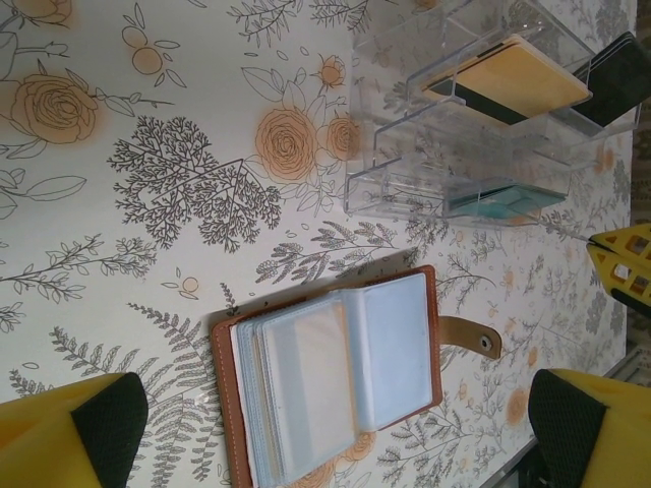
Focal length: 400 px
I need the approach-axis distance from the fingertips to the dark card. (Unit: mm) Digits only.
196
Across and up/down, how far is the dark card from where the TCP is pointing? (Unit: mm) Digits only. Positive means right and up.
+180, +61
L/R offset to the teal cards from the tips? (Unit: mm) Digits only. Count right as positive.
+125
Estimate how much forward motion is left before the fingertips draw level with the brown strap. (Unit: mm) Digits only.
147
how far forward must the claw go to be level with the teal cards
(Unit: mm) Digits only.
205
